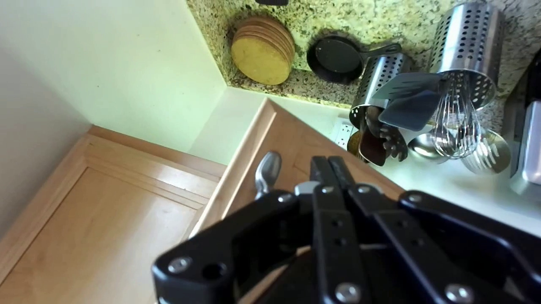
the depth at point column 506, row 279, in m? 0.095
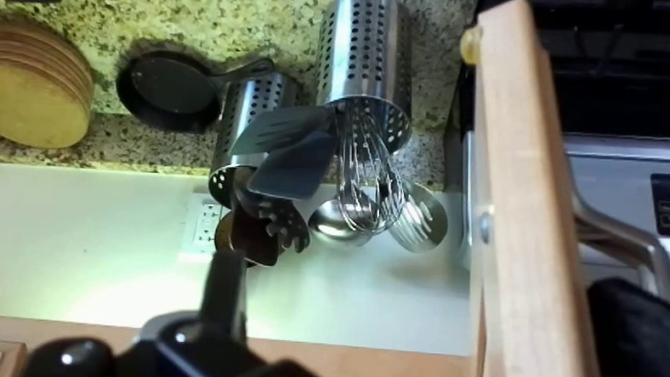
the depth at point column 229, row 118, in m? 0.875
